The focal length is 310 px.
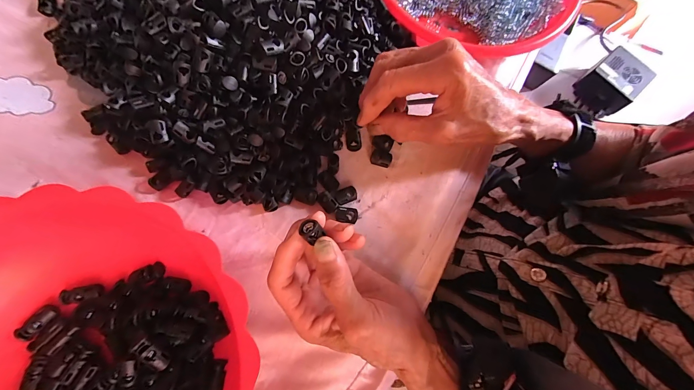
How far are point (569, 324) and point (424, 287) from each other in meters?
0.12

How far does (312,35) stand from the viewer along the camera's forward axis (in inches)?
10.85

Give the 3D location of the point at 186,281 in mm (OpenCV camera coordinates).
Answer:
(-130, 70, 247)

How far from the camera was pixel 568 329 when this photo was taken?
0.26 metres

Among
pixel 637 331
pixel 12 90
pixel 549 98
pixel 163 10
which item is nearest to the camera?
pixel 637 331

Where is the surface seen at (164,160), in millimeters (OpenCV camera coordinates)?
(-165, -31, 276)

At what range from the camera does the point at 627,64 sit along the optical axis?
0.46 meters

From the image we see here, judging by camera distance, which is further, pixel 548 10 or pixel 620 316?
pixel 548 10

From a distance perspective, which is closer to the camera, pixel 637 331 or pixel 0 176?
pixel 637 331

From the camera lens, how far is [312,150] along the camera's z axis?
275mm

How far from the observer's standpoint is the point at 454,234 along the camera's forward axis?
304 mm

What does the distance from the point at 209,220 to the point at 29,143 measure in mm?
181

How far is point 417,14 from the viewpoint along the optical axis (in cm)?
32.8

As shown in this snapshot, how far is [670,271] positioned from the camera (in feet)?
0.67

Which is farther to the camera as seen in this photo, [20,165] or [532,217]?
[532,217]

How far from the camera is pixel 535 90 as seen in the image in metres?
0.49

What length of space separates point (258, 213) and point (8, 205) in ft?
0.53

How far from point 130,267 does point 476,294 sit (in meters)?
0.34

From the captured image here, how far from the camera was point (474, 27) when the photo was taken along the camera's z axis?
0.33 metres

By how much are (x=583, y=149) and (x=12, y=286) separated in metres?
0.49

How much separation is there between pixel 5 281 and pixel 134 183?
107 millimetres

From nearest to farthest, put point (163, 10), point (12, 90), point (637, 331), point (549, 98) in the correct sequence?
point (637, 331), point (163, 10), point (12, 90), point (549, 98)

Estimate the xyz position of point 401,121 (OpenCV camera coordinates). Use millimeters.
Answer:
(42, -57, 238)
